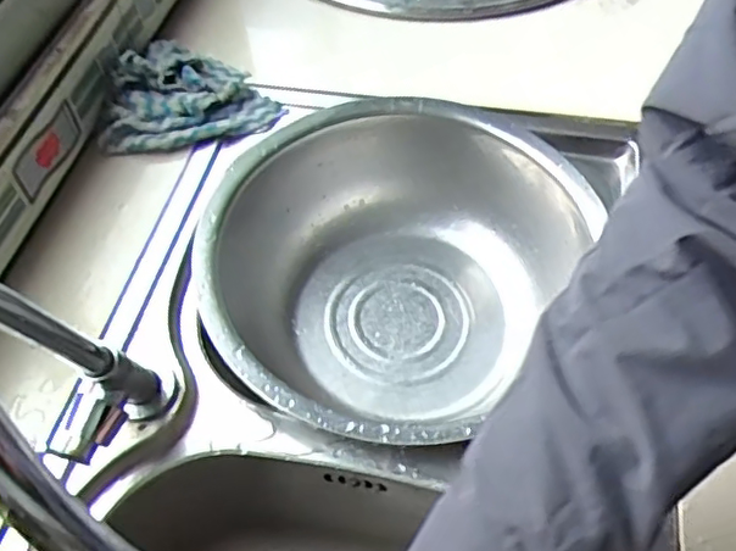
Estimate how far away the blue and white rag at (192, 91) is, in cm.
65.2
